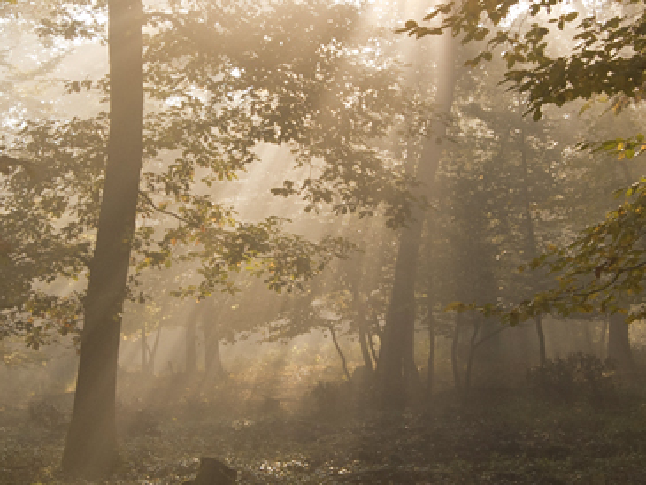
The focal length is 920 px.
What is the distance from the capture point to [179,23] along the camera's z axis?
52.7 feet

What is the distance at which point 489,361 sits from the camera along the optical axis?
29.9 m

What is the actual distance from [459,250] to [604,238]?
2028 centimetres

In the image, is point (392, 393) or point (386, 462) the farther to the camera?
point (392, 393)

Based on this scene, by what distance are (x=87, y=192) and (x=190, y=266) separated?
18.4 m

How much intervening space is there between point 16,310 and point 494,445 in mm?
10085

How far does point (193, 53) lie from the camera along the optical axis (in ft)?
53.2

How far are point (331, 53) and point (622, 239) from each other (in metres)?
10.8

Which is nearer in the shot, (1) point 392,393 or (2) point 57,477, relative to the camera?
(2) point 57,477

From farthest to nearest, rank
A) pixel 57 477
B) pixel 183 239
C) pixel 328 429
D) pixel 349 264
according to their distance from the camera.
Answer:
1. pixel 349 264
2. pixel 328 429
3. pixel 183 239
4. pixel 57 477

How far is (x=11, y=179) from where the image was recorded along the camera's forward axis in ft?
54.8

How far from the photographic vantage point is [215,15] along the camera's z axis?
16174 mm

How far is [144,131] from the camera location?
16.5m

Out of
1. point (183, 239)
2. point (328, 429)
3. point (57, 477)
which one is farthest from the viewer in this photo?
point (328, 429)

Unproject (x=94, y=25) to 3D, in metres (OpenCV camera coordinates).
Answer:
(-4.22, -4.00, 16.55)

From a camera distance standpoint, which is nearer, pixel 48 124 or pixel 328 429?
pixel 48 124

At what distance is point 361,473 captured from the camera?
55.1 feet

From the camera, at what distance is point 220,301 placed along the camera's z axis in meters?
32.6

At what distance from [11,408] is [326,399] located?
36.5 feet

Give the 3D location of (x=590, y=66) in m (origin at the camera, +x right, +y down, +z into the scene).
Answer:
(1.90, -1.27, 6.62)

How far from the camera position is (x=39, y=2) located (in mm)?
19001

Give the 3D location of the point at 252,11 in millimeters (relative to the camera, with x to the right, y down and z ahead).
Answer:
(-1307, -4239, 16570)

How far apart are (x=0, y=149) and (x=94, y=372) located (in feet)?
13.0
